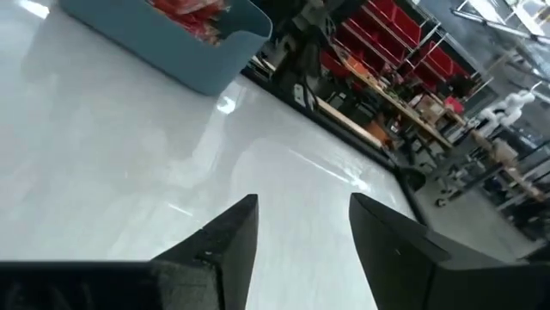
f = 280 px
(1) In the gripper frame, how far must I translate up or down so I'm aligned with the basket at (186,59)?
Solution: 46 mm up
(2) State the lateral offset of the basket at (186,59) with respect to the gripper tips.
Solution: 126 mm to the left
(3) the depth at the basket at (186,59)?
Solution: ~354 mm
